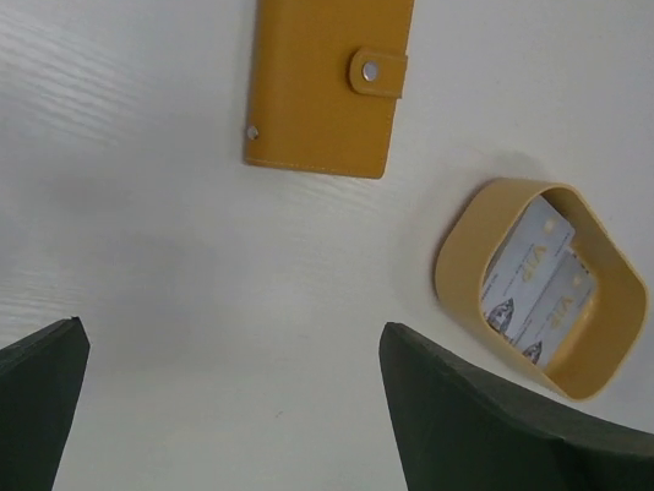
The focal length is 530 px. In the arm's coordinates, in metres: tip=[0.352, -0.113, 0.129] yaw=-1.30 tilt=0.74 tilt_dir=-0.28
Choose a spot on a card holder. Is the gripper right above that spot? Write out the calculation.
Card holder: pixel (332, 36)
Going straight down, the gripper lands at: (134, 243)
Offset right in the image ~ 0.097 m
Offset up in the image ~ 0.096 m
Image right, in the arm's axes = (cos(yaw), sin(yaw)) = (cos(-1.30), sin(-1.30)) = (0.267, -0.964)
Image up, in the arm's axes = (-sin(yaw), cos(yaw)) = (0.964, 0.267)
Move = offset right * image right + offset up * image up = 0.097 * (0.267, -0.964) + 0.096 * (0.964, 0.267) = (0.118, -0.068) m
Goal = tip + move = (0.352, -0.113) + (0.118, -0.068) = (0.470, -0.181) m
Distance to move = sqrt(0.118**2 + (-0.068)**2) = 0.136 m
Lined up (within 0.02 m)? 0.136 >= 0.02, so no
